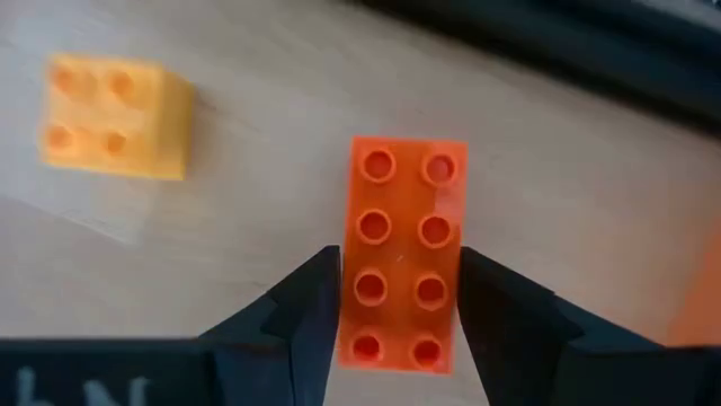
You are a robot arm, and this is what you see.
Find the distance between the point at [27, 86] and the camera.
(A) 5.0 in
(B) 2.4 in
(A) 5.0 in
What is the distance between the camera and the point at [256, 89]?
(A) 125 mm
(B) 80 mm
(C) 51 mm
(A) 125 mm
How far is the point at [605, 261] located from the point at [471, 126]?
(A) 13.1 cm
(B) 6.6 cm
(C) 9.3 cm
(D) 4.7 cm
(B) 6.6 cm
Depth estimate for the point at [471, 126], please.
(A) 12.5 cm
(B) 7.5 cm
(A) 12.5 cm
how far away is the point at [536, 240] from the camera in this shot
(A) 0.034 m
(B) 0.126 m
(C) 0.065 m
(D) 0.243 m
(B) 0.126 m
